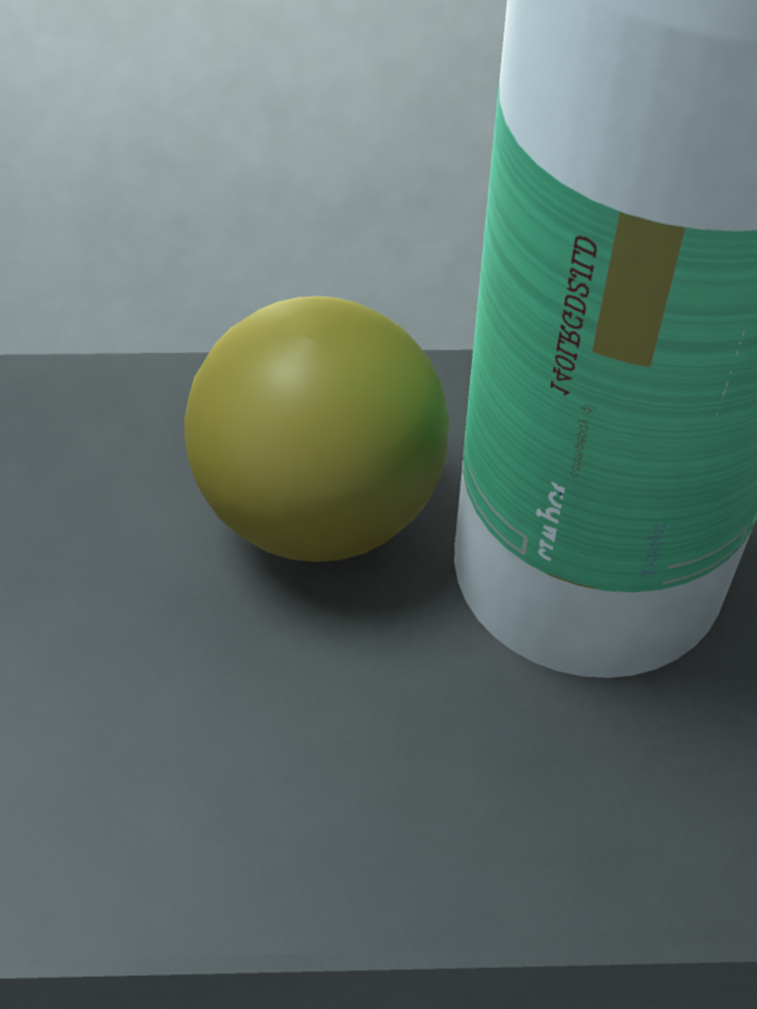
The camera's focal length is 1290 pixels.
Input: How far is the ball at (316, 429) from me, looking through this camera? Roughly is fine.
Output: roughly 31 centimetres
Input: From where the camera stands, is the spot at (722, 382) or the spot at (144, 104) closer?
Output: the spot at (722, 382)
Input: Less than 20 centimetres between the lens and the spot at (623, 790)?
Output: nope
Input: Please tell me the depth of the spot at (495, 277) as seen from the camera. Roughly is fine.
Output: roughly 27 centimetres
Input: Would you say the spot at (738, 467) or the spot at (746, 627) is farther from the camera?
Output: the spot at (746, 627)
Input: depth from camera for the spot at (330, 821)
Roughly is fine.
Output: roughly 31 centimetres
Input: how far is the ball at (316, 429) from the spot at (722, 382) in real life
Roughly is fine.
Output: roughly 10 centimetres
